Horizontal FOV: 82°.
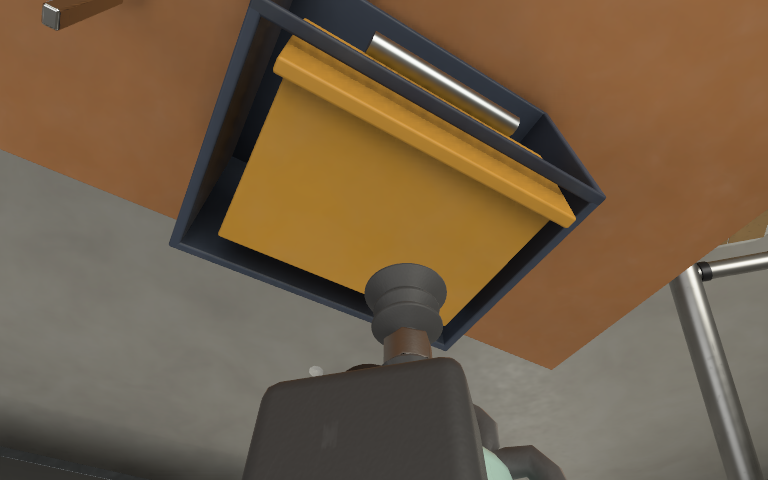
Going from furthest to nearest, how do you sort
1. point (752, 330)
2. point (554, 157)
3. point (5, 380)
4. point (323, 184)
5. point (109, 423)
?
point (109, 423) → point (5, 380) → point (752, 330) → point (554, 157) → point (323, 184)

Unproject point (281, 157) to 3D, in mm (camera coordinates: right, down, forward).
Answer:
(-65, -52, 279)

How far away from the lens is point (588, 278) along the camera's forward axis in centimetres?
56.2

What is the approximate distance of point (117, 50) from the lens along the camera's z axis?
1.299ft

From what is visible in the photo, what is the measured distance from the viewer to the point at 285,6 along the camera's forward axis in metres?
0.332

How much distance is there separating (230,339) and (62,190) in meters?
0.796

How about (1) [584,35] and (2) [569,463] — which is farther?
(2) [569,463]

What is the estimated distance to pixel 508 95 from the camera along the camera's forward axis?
0.409m

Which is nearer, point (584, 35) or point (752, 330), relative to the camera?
point (584, 35)

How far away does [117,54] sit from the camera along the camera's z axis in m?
0.398

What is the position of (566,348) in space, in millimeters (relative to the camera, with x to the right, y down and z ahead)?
(268, 159, 649)

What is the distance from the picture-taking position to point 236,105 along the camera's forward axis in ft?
1.002

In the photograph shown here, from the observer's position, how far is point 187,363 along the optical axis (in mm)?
1901

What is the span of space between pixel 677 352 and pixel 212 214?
2037 mm

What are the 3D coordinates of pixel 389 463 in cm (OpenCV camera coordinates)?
(0.1, 2.7, 5.4)

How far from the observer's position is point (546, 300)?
58.8cm

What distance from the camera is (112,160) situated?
465 mm

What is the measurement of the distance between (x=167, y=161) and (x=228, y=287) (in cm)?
122.6

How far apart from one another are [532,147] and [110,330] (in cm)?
188.8

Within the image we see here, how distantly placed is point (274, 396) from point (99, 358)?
2.229m

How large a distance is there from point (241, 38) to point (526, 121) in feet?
0.918

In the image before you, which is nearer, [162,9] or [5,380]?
[162,9]

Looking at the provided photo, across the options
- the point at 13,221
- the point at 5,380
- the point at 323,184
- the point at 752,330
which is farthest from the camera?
the point at 5,380
